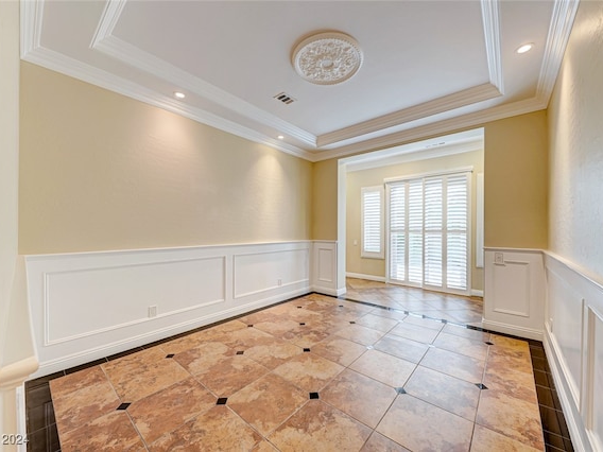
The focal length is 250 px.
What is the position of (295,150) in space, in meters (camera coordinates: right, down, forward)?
(-0.10, -1.40, 4.69)

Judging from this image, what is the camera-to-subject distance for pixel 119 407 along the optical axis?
1.85 m

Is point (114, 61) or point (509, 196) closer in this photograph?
point (114, 61)

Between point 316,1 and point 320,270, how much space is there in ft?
13.3

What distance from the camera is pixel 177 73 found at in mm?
2615

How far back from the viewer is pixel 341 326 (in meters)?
3.29

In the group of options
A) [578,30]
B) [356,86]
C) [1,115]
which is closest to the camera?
[1,115]

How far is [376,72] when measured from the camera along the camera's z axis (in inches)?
102

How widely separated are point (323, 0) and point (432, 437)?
3.00m

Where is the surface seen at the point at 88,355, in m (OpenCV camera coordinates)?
(-2.02, 1.24, 2.48)

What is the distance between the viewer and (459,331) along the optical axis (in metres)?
3.07

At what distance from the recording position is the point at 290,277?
468 centimetres

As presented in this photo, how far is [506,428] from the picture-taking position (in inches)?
62.9

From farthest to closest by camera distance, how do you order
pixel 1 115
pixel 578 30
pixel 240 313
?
pixel 240 313 → pixel 578 30 → pixel 1 115

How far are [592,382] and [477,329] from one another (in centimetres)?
203

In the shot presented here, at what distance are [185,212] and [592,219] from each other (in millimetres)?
3594

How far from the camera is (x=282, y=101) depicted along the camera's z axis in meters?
3.21

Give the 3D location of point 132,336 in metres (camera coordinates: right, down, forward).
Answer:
(-1.79, 1.18, 2.75)

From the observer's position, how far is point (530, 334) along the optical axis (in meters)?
2.83

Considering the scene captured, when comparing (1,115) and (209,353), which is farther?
(209,353)

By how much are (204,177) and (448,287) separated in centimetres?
471

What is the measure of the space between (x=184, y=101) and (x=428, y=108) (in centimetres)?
301
